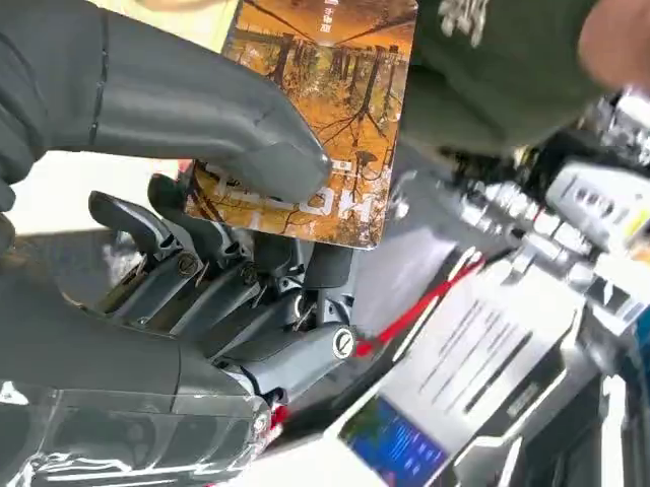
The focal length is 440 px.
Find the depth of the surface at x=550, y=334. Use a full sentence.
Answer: The range from the camera to the surface at x=550, y=334 is 211.3 inches.
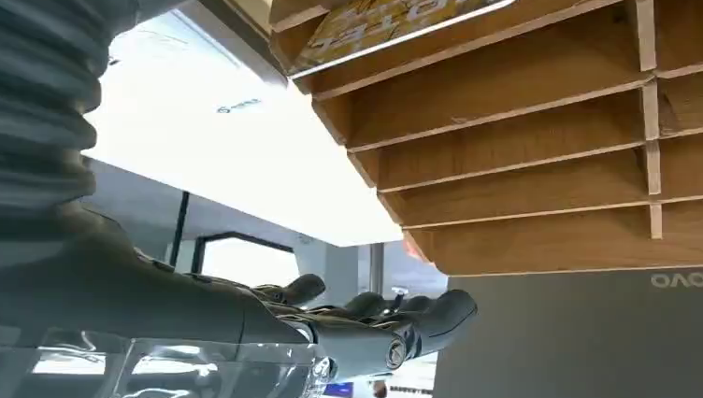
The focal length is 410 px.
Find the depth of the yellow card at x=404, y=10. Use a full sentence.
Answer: The range from the camera to the yellow card at x=404, y=10 is 3.5 inches.
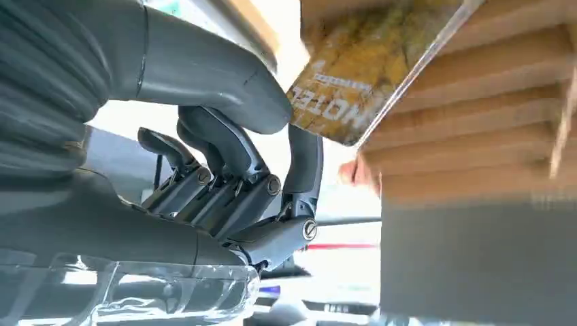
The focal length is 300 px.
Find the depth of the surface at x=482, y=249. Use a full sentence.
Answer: The range from the camera to the surface at x=482, y=249 is 10.5 inches.
